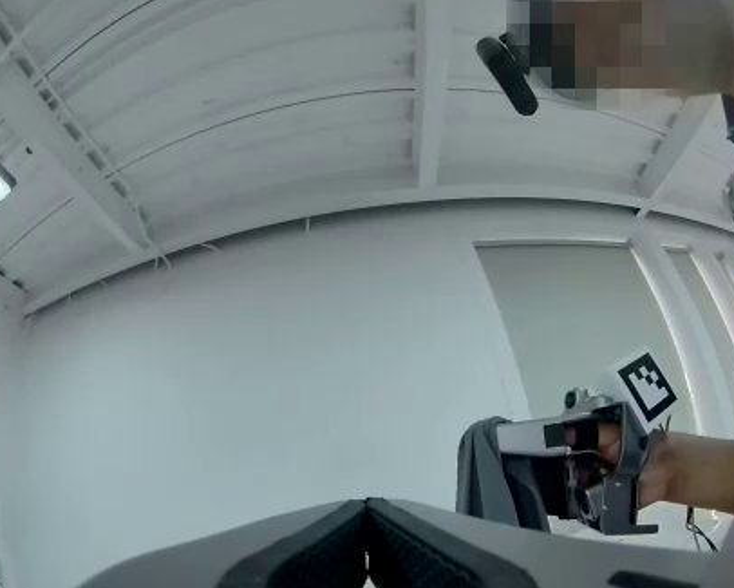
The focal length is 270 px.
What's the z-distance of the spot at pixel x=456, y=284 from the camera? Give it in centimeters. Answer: 143.9 centimeters.
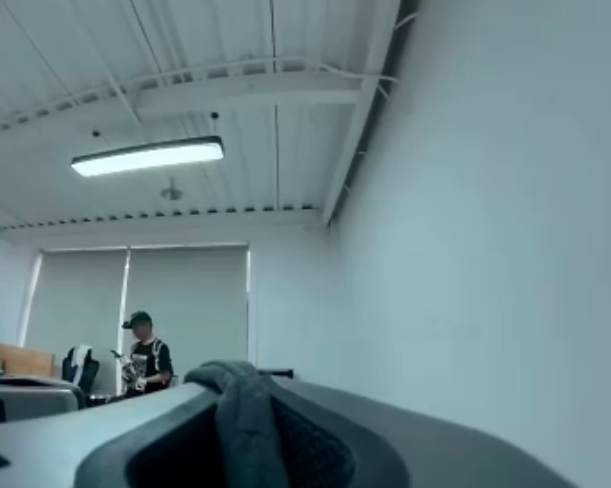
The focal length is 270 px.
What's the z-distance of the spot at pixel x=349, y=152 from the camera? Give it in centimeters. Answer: 207.8 centimeters.
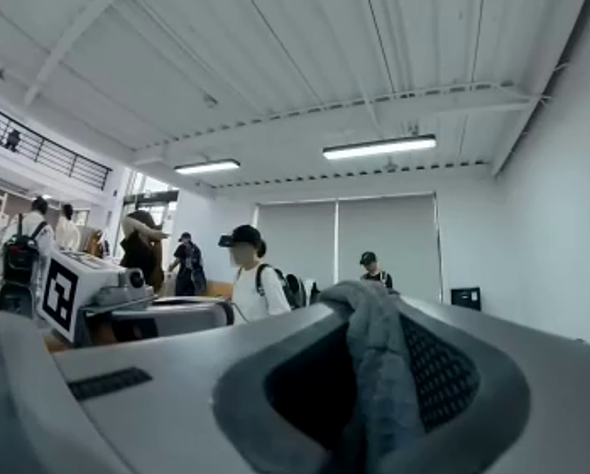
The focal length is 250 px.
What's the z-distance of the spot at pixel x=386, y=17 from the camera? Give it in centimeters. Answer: 117.7 centimeters.
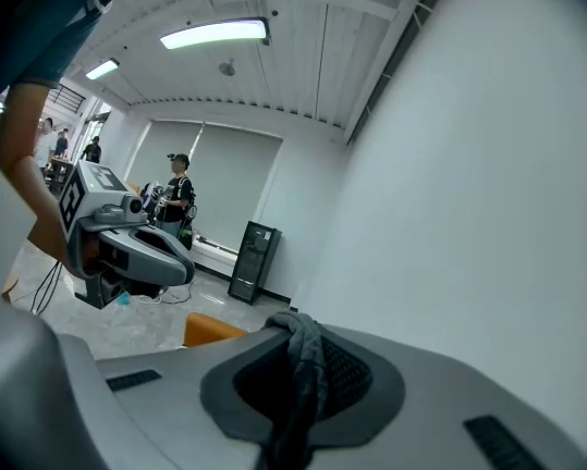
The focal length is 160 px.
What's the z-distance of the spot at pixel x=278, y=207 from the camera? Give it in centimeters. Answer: 244.9 centimeters.
